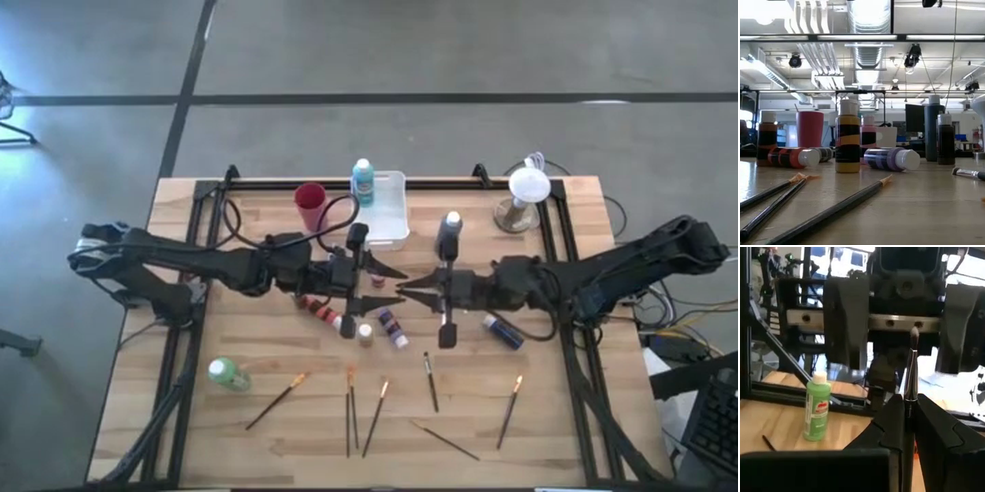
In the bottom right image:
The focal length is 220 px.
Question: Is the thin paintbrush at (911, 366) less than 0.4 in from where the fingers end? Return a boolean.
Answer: False

